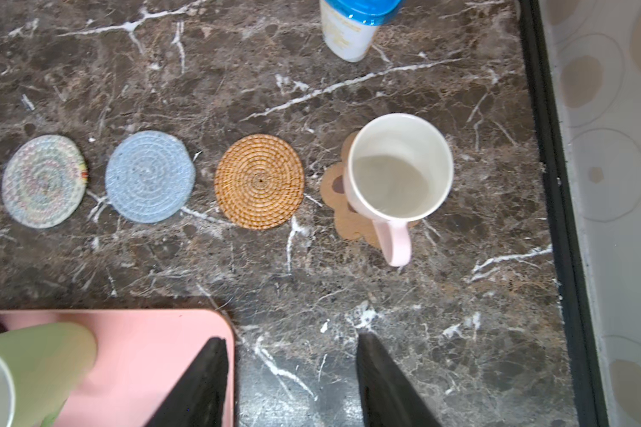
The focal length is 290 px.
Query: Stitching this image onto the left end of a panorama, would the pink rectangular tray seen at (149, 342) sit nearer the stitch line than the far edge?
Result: no
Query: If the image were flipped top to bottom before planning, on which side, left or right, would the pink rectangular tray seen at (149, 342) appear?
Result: left
